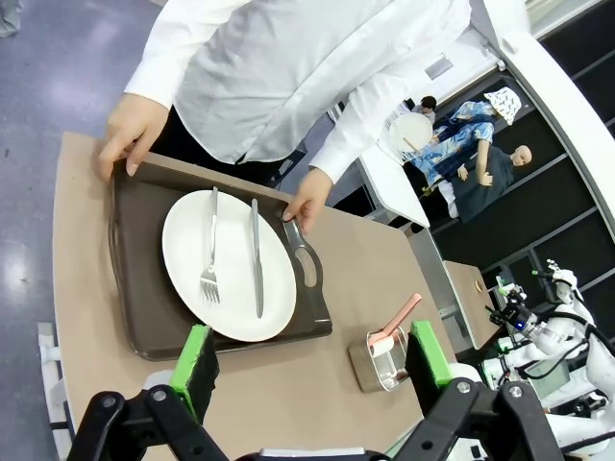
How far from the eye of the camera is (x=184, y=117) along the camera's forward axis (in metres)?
0.63

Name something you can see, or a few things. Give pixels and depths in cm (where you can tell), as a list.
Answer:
- pan [381, 360]
- tray [138, 298]: 39.7 cm
- plate [230, 288]: 50.9 cm

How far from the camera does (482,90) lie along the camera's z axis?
408.9 centimetres

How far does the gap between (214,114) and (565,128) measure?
14.271 ft

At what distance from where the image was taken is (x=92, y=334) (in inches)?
12.95

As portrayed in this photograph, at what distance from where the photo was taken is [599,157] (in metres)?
2.97

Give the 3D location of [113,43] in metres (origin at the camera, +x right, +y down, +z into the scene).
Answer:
(-1.096, -1.095, 1.562)

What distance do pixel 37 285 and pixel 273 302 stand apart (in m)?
0.84

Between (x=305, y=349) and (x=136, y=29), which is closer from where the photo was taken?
(x=305, y=349)

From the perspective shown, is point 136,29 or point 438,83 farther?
point 438,83

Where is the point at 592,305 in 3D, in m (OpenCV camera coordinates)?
(3.460, 0.847, 3.150)

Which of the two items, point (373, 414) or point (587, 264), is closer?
point (373, 414)

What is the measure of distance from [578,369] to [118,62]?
5.04 metres

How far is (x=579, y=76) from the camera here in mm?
3067

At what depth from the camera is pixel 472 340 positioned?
1821mm

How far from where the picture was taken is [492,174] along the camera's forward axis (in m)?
2.54

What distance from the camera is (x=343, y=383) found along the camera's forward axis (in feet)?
2.01

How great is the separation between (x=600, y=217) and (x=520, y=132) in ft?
5.07
